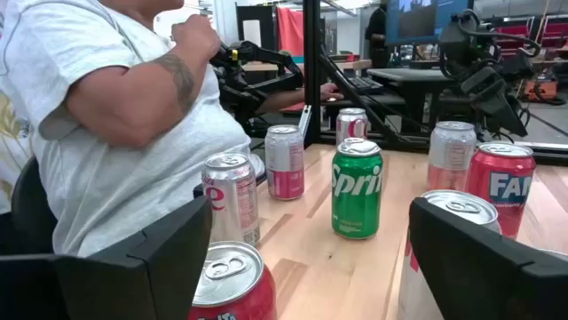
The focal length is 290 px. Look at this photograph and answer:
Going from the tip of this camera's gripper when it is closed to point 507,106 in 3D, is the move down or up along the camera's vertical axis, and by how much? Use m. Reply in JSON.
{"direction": "up", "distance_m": 0.117}

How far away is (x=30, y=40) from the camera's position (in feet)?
1.212

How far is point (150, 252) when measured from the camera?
2.53 inches

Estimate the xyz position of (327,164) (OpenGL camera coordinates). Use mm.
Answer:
(84, -6, -619)

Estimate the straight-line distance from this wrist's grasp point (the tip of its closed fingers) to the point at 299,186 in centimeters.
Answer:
39.4

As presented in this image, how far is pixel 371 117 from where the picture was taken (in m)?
0.762

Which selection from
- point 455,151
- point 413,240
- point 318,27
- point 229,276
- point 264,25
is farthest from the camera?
point 264,25

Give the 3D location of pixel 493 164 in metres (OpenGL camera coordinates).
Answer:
(0.245, -0.005, -0.340)

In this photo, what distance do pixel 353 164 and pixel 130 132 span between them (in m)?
0.305

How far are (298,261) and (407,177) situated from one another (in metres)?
0.304

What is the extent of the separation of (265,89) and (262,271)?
718 mm

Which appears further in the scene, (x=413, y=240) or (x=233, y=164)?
(x=233, y=164)

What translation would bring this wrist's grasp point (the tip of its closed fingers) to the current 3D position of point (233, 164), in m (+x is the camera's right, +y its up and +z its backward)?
(-0.074, 0.014, -0.233)

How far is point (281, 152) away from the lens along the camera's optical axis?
18.88 inches

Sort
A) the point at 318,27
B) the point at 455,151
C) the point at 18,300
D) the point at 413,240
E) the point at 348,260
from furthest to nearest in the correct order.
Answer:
the point at 318,27
the point at 455,151
the point at 348,260
the point at 413,240
the point at 18,300

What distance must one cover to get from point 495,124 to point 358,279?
17.64 inches

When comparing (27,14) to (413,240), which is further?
(27,14)

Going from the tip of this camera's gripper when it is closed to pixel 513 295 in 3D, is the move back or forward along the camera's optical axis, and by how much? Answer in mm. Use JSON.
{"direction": "back", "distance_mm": 46}

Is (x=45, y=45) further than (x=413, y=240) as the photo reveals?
Yes

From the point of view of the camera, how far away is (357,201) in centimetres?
37.3

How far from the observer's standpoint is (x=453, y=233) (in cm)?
8.0

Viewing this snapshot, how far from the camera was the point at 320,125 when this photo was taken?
856 mm

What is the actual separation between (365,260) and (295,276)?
3.25 inches

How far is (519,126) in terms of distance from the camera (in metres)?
0.529

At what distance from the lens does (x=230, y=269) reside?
7.56 inches

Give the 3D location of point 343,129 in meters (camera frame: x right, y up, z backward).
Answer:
(0.120, 0.068, -0.614)

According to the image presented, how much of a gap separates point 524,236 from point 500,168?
97mm
